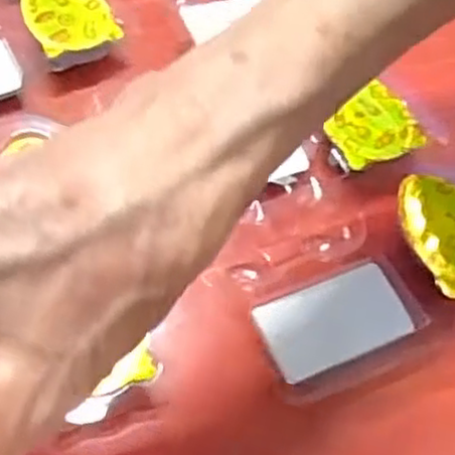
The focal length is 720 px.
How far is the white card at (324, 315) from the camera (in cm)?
26.3
